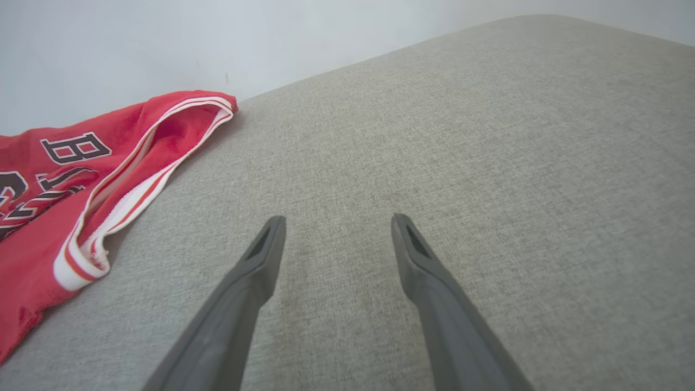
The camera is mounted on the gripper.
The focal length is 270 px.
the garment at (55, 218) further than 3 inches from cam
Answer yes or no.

Yes

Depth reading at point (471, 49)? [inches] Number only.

10.2

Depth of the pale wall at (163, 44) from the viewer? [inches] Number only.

16.9

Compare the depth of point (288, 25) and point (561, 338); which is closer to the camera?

point (561, 338)

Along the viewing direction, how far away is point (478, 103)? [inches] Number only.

7.2

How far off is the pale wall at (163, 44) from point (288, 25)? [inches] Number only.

8.3

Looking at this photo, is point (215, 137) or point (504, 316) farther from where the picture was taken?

point (215, 137)

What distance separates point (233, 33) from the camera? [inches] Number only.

17.2

